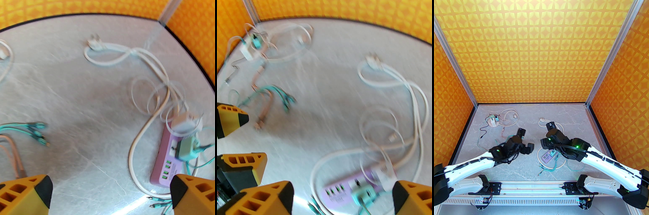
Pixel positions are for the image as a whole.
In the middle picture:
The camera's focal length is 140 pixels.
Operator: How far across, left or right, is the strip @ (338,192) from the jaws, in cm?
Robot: From here, 0.5cm to the left.
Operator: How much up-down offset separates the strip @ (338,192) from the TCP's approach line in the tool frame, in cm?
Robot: Around 16.6cm down, I think.
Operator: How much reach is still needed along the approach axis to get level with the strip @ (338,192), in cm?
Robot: 9.5cm along the approach axis.
